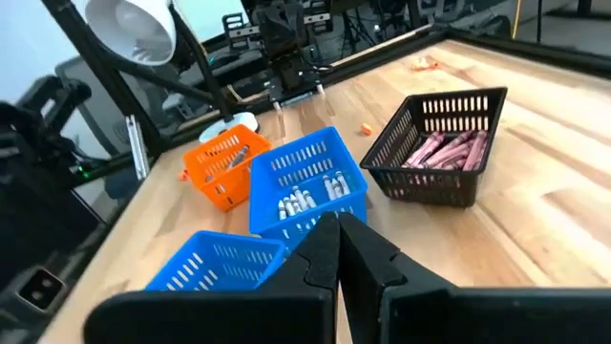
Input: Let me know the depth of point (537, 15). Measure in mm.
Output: Depth: 2704 millimetres.
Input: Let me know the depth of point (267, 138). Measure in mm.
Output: Depth: 595 millimetres.
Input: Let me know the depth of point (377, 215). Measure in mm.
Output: Depth: 322 millimetres.
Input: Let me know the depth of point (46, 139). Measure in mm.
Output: Depth: 685 millimetres.
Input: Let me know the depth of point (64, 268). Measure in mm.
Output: Depth: 422 millimetres.
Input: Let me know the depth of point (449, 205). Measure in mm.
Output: Depth: 297 millimetres.
